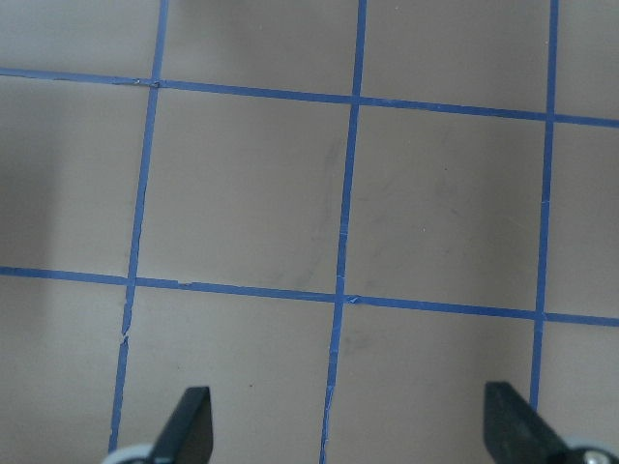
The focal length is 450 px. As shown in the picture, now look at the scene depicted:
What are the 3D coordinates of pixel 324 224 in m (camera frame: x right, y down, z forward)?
(0.016, -0.010, 0.530)

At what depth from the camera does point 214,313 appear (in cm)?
52.4

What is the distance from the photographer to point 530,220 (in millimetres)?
532

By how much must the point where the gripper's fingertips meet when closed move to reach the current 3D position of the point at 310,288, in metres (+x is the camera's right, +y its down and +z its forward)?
(-0.012, 0.007, 0.366)

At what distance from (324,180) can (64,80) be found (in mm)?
333

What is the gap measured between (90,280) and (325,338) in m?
0.282

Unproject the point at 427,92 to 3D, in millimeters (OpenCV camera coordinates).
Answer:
(140, -170, 538)

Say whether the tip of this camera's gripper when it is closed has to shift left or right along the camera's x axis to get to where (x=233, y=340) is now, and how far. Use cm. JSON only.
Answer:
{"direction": "left", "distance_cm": 10.2}

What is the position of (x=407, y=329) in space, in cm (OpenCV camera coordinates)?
(11.3, 11.2, 52.5)

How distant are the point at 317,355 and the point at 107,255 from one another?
271 mm

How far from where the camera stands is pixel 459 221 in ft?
1.742

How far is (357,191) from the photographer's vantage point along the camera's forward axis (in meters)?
0.532

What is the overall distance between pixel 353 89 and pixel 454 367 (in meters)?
0.349

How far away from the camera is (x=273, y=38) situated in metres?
0.540

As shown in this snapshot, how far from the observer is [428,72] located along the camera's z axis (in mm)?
539

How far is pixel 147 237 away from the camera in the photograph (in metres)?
0.527

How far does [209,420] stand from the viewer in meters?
0.143

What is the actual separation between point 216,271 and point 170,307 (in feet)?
0.222

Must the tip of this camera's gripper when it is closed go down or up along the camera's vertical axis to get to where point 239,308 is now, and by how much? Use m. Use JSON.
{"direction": "down", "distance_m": 0.030}

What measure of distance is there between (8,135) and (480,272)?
1.909 ft

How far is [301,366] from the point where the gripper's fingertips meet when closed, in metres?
0.375

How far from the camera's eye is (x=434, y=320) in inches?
20.68
